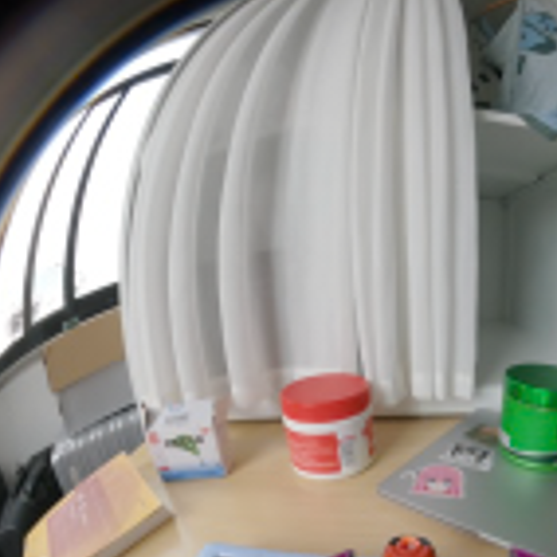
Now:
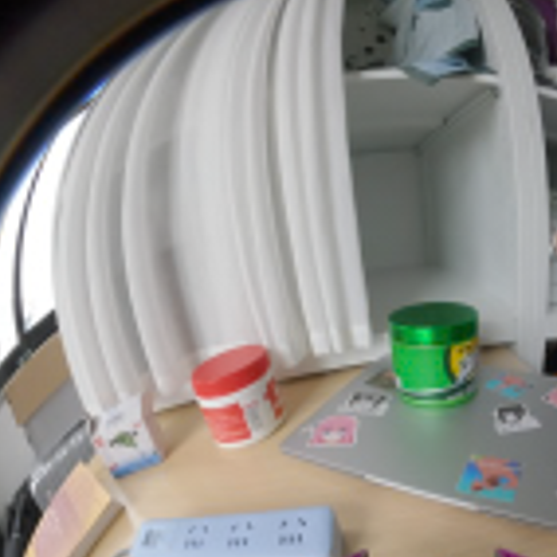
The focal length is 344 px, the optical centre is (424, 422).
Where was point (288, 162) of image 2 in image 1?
[415, 190]
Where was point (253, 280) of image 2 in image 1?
[365, 307]
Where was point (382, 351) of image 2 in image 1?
[480, 404]
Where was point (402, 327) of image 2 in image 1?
[522, 385]
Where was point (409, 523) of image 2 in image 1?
out of view
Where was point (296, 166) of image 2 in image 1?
[423, 196]
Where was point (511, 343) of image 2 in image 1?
out of view
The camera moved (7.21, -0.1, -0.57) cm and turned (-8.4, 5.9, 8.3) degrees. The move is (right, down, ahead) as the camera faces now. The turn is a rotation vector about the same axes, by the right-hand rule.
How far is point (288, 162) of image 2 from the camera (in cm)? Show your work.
Same point in image 1: (415, 190)
Lens distortion: too large to triangulate
Depth by eye ≈ 27.3 cm
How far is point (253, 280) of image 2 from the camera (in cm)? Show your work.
Same point in image 1: (365, 307)
Lens distortion: too large to triangulate
Depth by eye ≈ 32.2 cm
